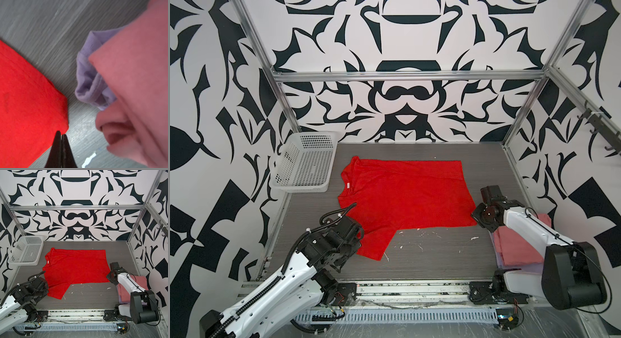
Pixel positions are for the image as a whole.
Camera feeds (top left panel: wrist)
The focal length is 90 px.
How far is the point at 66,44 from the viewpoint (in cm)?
10.4

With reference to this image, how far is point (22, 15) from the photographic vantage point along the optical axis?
97mm

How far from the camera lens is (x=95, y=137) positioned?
0.418 ft

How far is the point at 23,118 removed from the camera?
0.403 ft

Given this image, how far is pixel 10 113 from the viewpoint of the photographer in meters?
0.122

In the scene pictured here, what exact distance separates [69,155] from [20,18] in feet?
0.453

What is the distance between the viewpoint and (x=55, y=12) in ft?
0.319

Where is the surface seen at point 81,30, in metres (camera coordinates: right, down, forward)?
(-0.003, -0.053, 0.101)

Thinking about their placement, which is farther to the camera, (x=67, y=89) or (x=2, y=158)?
(x=2, y=158)

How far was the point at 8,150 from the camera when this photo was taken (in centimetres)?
13.6

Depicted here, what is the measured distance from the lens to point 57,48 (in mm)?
105

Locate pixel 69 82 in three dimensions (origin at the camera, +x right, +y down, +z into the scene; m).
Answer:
(-0.018, -0.001, 0.113)

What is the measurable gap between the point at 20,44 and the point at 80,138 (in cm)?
13.8

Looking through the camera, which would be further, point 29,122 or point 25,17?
point 29,122

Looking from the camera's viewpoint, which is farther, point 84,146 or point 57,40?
point 84,146

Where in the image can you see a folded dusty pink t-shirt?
[153, 72]

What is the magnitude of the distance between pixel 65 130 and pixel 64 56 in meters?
0.091

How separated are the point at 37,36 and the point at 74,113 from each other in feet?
0.325
